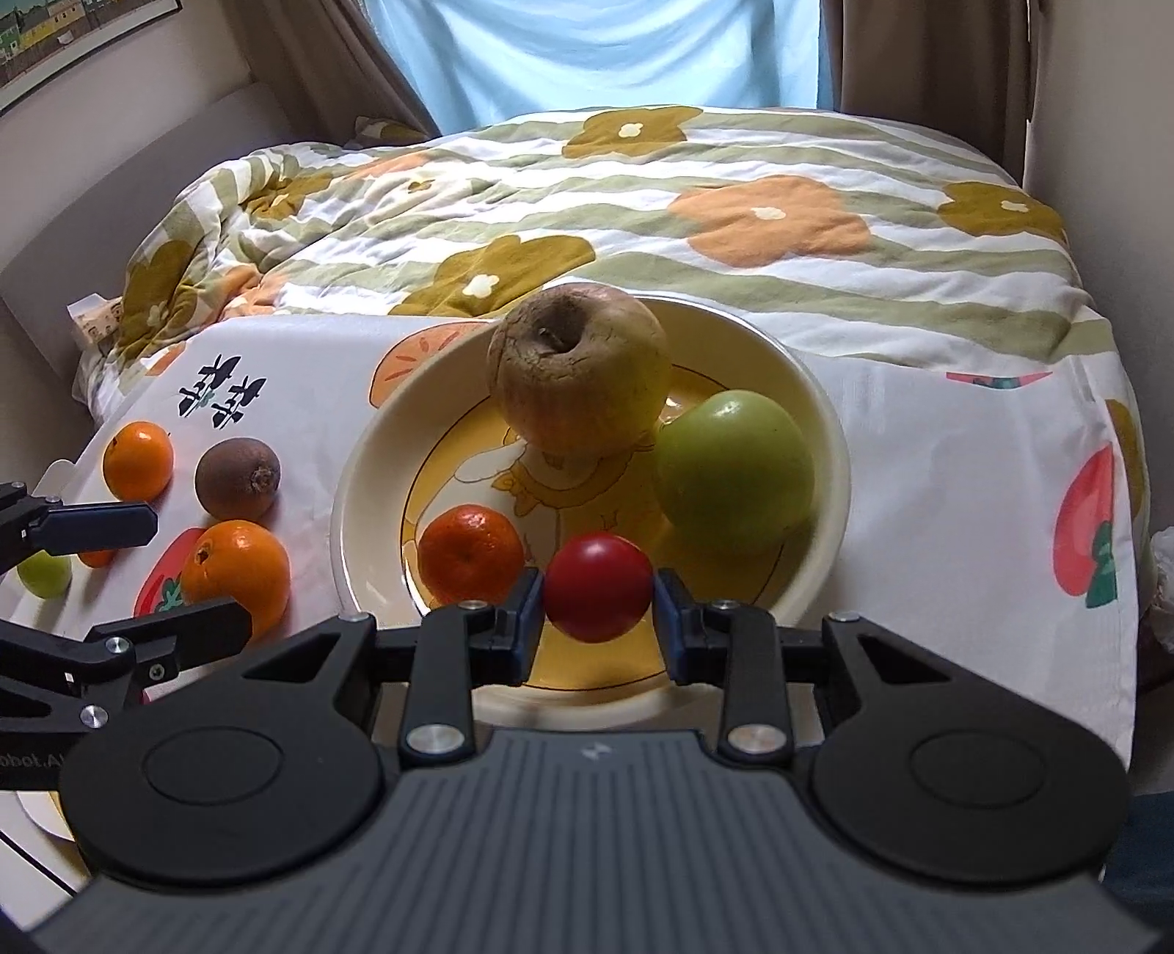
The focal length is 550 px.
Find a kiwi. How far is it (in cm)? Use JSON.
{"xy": [238, 475], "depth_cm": 24.4}
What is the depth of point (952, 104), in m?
0.879
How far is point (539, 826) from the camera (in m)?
0.044
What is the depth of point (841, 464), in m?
0.175
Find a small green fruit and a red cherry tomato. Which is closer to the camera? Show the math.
Small green fruit: pixel (735, 472), depth ~ 16.7 cm
Red cherry tomato: pixel (596, 591), depth ~ 13.2 cm
Comparison: 13.2 < 16.7
Closer: red cherry tomato
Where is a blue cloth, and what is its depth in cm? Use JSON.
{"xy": [478, 61], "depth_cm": 131.3}
